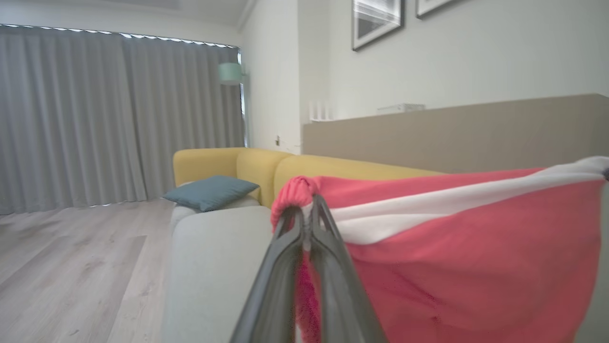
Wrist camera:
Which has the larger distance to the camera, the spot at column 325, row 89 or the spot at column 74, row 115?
spot at column 74, row 115
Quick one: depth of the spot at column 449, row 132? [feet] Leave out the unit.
2.6
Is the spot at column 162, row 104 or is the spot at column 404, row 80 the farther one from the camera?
spot at column 162, row 104
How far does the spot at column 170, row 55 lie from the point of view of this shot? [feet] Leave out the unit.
9.9
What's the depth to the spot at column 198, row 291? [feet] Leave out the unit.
2.2
